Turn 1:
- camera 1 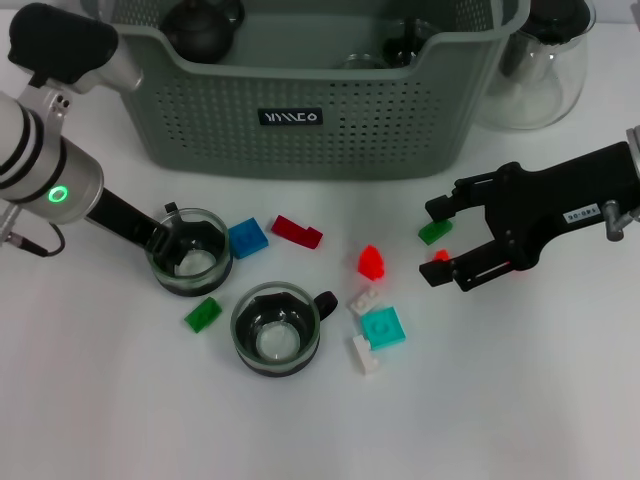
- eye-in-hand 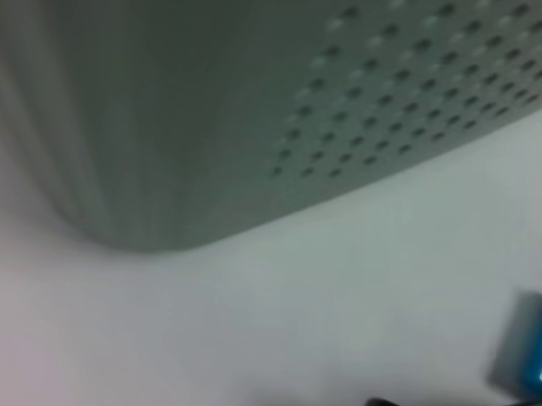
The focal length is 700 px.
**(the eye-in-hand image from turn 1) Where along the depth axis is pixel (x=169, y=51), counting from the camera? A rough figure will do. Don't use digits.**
nine centimetres

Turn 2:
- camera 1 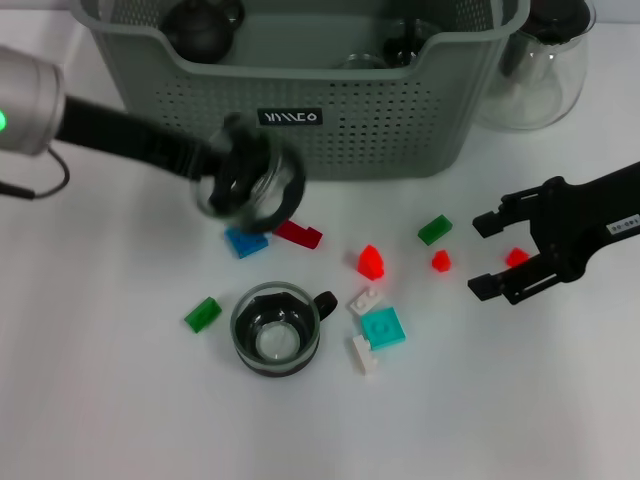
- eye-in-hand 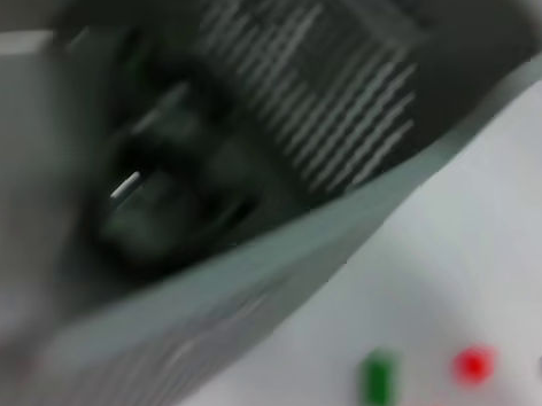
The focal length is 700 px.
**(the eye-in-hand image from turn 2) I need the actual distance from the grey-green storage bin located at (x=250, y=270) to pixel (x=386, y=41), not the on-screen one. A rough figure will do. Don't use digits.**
twenty-three centimetres

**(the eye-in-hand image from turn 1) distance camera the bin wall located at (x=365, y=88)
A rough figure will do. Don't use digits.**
thirteen centimetres

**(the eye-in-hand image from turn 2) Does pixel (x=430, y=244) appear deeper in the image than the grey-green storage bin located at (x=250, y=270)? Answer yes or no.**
yes

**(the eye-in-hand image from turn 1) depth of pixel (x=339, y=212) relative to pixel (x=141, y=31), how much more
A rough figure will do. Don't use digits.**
thirteen centimetres

